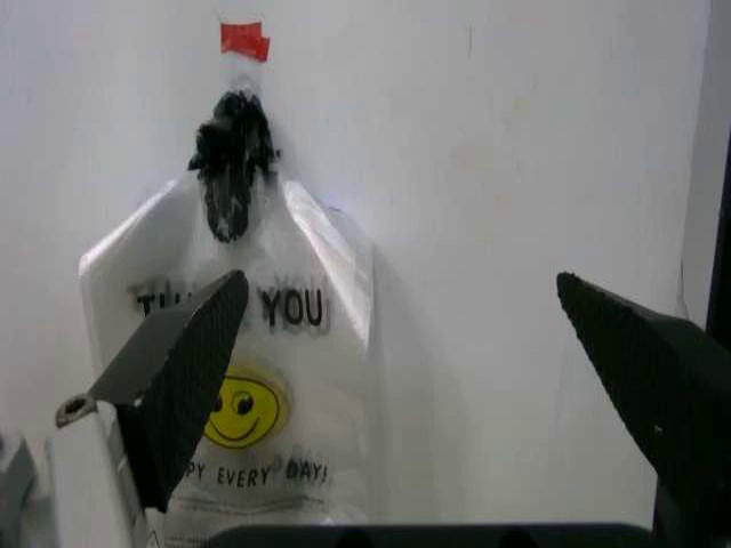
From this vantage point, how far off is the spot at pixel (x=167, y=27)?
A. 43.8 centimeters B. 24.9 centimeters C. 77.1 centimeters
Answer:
A. 43.8 centimeters
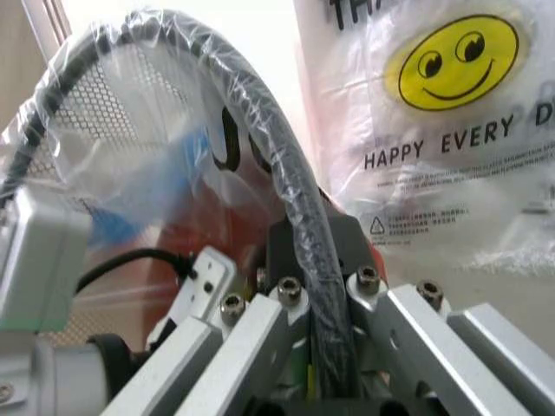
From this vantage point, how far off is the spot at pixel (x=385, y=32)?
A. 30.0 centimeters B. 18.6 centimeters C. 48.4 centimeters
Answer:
A. 30.0 centimeters
